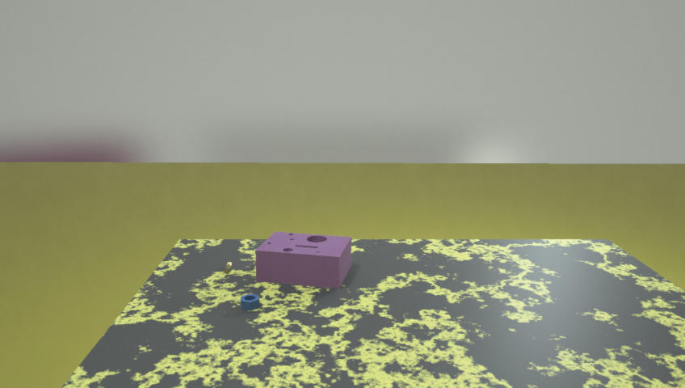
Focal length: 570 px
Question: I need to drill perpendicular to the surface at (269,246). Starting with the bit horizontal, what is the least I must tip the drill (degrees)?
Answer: 90 degrees

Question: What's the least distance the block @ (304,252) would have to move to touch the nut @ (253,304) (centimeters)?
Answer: 9.7 centimeters

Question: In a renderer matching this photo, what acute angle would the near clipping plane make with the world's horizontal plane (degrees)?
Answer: 76 degrees

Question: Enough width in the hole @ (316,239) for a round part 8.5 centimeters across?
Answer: no

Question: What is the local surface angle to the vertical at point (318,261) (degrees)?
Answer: 0 degrees

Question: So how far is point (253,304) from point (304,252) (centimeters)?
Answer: 15.6 centimeters

